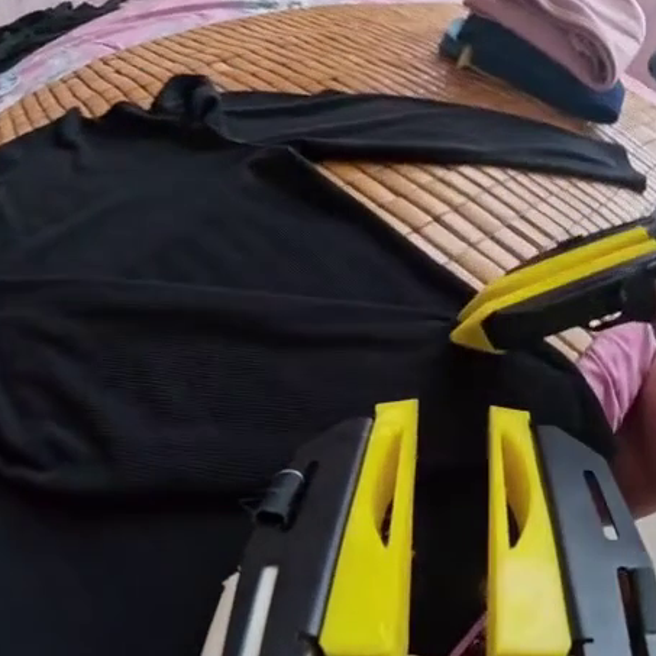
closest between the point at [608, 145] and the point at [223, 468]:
the point at [223, 468]
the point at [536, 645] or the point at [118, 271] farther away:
the point at [118, 271]
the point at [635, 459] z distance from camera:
298 mm
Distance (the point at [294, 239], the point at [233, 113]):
231 mm
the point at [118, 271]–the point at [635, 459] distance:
479 mm
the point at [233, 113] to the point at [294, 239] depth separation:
124 mm
